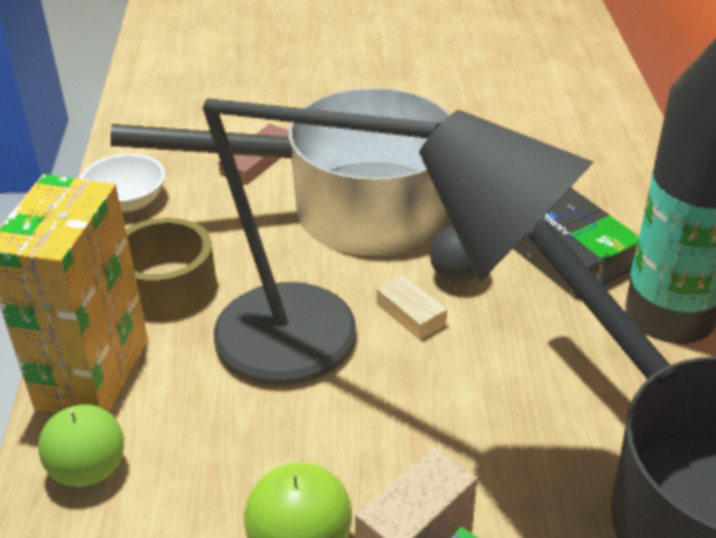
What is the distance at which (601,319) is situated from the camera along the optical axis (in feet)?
2.59

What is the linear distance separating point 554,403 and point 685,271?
0.16 meters

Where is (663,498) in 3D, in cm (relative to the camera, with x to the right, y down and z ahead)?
(20.5, 15.5, 66.0)

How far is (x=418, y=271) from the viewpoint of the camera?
0.99 metres

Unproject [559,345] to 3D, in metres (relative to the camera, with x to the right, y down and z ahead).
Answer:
(0.185, 0.070, 0.907)

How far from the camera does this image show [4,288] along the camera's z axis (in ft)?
2.53

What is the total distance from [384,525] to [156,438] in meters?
0.25

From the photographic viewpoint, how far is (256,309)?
924 millimetres

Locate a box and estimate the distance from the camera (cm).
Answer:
(69,293), 76.0 cm

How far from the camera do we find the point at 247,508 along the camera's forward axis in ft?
2.34

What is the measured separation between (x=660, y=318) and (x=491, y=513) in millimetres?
256

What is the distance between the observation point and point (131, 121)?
1.21m

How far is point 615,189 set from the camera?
1092mm

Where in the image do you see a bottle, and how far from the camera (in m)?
(703, 182), 0.791 m

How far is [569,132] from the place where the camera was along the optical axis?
118.1cm
